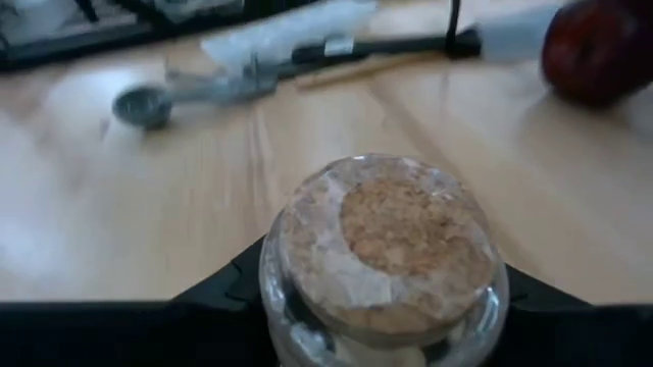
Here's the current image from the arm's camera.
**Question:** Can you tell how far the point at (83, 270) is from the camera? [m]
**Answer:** Depth: 0.167 m.

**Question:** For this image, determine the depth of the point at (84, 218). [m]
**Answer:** It's about 0.195 m away.

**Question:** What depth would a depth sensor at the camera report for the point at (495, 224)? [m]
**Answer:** Around 0.157 m.

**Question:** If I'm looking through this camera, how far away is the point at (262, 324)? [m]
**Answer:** 0.068 m or so.

